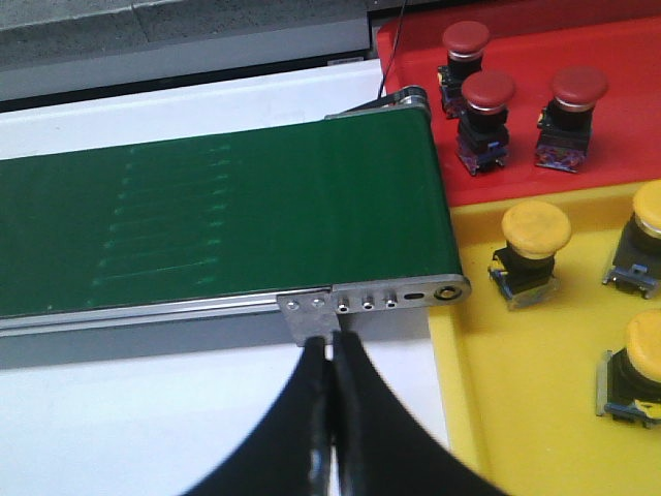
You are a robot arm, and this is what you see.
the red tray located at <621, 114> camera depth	0.440 m.
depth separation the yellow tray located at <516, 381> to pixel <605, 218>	0.049 m.
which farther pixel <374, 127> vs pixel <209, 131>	Pixel <209, 131>.
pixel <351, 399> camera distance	0.085 m.
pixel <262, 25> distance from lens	0.506 m.
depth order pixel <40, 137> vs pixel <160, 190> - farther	Pixel <40, 137>.
